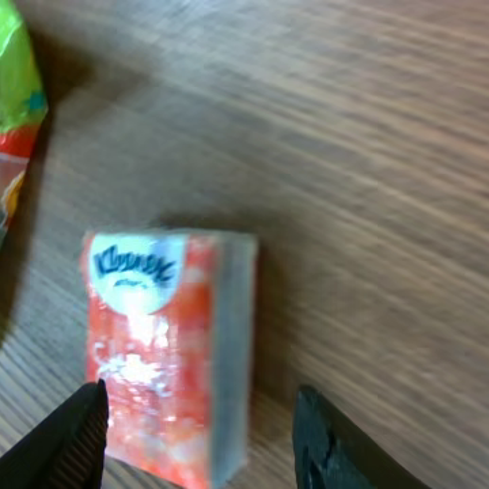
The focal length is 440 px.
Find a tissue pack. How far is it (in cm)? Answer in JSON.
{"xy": [166, 355], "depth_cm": 12.1}
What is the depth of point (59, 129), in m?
0.181
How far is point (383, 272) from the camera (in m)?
0.126
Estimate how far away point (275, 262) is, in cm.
14.1
